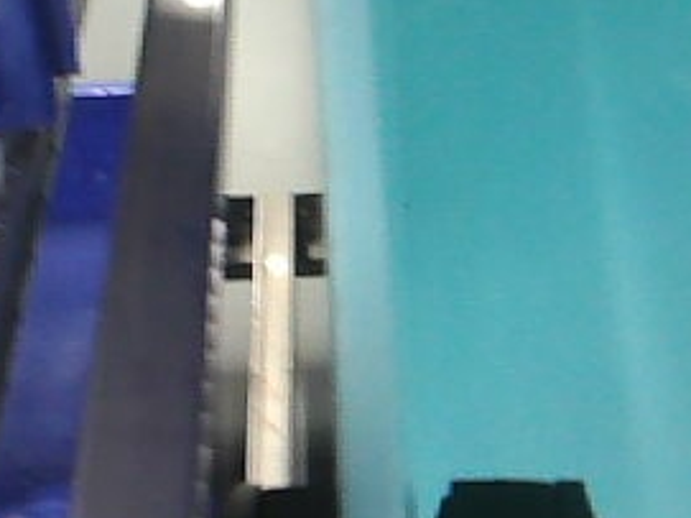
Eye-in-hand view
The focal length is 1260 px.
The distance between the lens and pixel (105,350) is 44.0 centimeters.
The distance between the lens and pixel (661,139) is 22.0 centimeters.
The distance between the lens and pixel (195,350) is 44.3 centimeters.
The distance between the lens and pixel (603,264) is 22.4 centimeters.
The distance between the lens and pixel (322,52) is 12.7 centimeters.
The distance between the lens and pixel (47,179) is 58.3 centimeters.
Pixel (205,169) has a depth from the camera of 51.0 centimeters.
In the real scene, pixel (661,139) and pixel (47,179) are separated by 41.1 centimeters, point to point.
